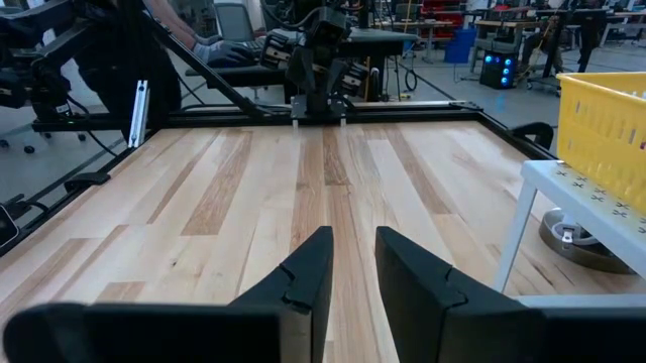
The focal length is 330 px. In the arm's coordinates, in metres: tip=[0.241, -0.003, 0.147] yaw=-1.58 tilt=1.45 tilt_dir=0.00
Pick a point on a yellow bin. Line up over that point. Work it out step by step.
Yellow bin: pixel (602, 116)
Spot straight below the gripper: below the picture
Offset right in the picture ≈ 0.152 m
Offset up in the picture ≈ 0.097 m
Picture right, in the arm's axes = (cos(yaw), sin(yaw)) = (cos(-1.58), sin(-1.58)) = (-0.009, -1.000)
Picture up, in the arm's axes = (-sin(yaw), cos(yaw)) = (1.000, -0.009)
Move = offset right × picture right + offset up × picture up = 0.152 × (-0.009, -1.000) + 0.097 × (1.000, -0.009) = (0.096, -0.153) m
Goal = tip + move = (0.241, -0.003) + (0.096, -0.153) = (0.337, -0.156) m
Length of the move = √(0.096² + (-0.153)²) = 0.181 m
Lined up before moving (within 0.02 m)? 0.181 ≥ 0.02, so no
